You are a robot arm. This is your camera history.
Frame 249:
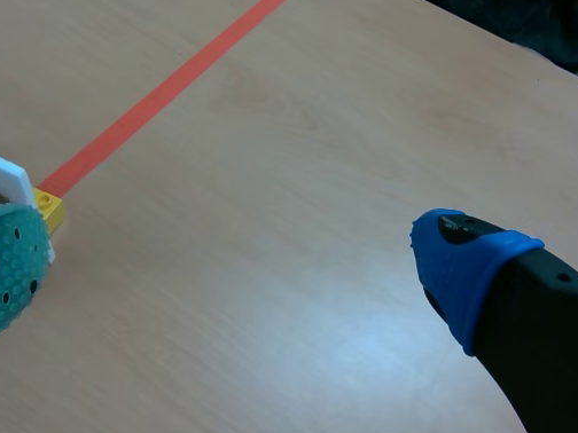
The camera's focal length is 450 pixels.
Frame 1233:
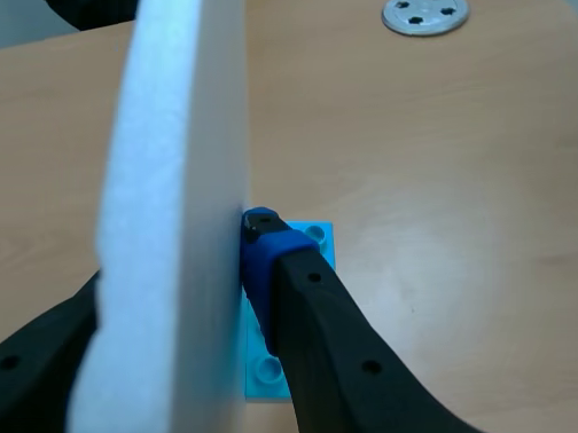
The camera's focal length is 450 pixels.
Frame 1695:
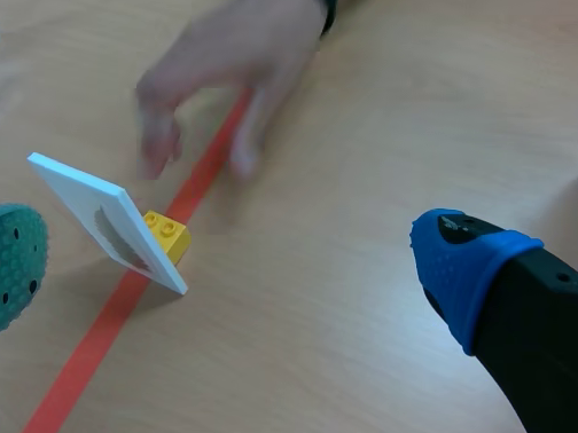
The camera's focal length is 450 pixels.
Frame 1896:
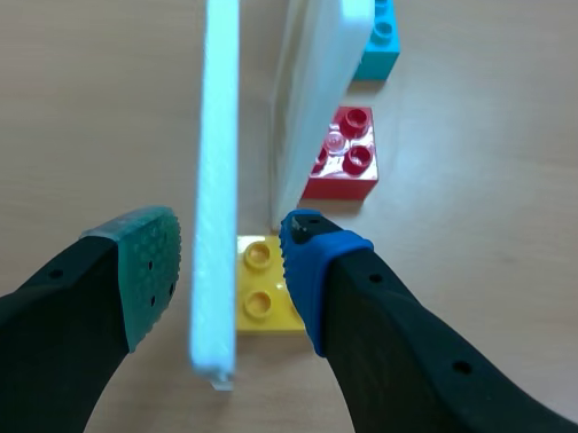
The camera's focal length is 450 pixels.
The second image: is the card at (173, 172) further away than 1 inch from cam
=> Yep
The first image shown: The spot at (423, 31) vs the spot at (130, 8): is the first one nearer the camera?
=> Nope
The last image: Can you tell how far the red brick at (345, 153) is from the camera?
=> Approx. 6.8 inches
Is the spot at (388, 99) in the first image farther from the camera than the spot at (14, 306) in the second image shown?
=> Yep
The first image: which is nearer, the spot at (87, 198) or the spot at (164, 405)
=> The spot at (164, 405)
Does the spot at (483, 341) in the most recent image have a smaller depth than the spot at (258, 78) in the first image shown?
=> Yep
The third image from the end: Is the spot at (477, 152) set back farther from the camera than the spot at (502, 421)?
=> Yep
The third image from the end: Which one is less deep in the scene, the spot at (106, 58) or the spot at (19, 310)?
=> The spot at (19, 310)
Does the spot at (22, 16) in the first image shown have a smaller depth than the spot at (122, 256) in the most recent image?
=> Nope
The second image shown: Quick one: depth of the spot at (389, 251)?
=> Approx. 11.2 inches
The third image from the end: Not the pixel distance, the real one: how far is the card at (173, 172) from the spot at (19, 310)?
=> Approx. 11.6 inches
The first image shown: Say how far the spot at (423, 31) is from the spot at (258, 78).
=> Approx. 9.1 inches
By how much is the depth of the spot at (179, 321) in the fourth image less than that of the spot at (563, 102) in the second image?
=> 6.7 inches
